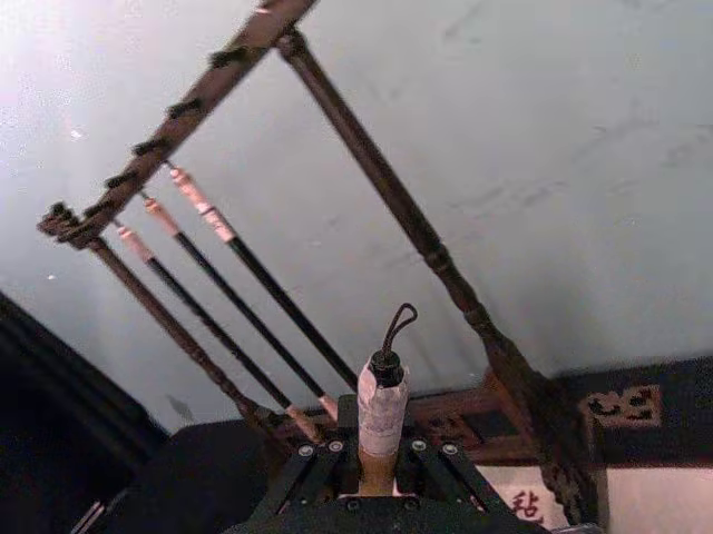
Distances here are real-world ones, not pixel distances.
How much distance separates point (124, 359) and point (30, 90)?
518 mm

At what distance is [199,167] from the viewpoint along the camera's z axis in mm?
422

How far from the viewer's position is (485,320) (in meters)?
0.24

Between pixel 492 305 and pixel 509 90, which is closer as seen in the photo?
pixel 509 90

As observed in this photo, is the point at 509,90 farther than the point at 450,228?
No

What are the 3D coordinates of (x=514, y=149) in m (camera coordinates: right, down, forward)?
(0.106, -0.078, 0.290)

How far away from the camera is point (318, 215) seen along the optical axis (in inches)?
15.63

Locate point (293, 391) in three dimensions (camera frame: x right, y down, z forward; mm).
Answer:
(-84, 172, 609)

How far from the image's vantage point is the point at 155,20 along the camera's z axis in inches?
13.44

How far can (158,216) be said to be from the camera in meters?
0.28

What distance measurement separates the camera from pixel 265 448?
40.2 cm

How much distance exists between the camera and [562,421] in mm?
268

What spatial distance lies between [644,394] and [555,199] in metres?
0.16

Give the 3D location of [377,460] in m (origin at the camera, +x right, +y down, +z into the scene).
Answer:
(0.008, 0.063, 0.144)

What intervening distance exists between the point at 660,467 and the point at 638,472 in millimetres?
12

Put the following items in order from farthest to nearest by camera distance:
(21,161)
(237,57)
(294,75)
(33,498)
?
(33,498), (21,161), (294,75), (237,57)

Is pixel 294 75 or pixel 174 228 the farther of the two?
pixel 294 75

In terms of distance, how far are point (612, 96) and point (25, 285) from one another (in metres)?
0.93

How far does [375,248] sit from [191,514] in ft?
1.60

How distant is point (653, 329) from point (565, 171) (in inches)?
5.75

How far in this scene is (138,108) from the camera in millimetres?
405

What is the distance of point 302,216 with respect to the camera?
0.41 m

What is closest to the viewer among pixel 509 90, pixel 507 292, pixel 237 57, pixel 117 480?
pixel 237 57
